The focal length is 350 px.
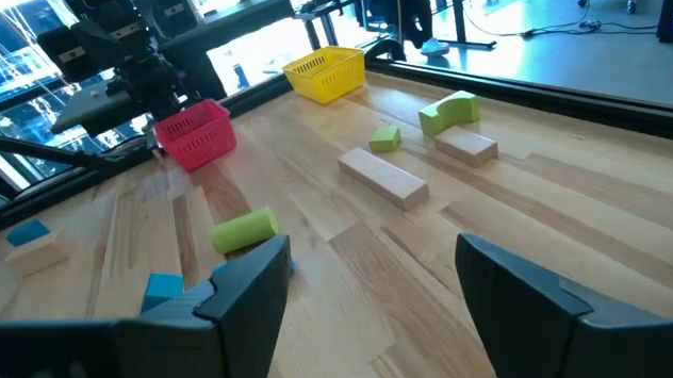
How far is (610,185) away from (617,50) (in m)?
2.648

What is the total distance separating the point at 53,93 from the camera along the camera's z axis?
306.3cm

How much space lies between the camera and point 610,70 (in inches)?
79.20

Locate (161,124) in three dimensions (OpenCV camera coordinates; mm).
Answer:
(-300, -111, 595)

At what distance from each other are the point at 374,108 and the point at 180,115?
33.8 centimetres

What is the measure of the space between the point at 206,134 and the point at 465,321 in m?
0.442

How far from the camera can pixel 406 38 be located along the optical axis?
11.064 feet

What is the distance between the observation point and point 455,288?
234mm

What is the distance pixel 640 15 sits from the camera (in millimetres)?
2463

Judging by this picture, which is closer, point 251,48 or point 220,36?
point 220,36

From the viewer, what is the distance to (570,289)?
68 millimetres

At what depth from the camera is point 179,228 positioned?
0.410m

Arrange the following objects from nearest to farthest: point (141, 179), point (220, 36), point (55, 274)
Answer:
point (55, 274) < point (141, 179) < point (220, 36)

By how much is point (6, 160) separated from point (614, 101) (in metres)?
4.078

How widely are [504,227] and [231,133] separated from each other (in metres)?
0.418

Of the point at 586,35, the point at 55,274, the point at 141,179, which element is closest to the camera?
the point at 55,274

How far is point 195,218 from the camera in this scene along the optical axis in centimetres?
41.7

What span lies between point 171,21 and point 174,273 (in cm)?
35.7

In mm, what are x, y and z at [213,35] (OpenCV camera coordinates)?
(-361, -451, 1017)

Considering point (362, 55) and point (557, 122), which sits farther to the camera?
point (362, 55)

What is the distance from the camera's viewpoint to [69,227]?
0.514m

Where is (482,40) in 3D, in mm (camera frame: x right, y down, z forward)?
(1314, -1329, 3056)

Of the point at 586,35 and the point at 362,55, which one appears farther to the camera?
the point at 586,35
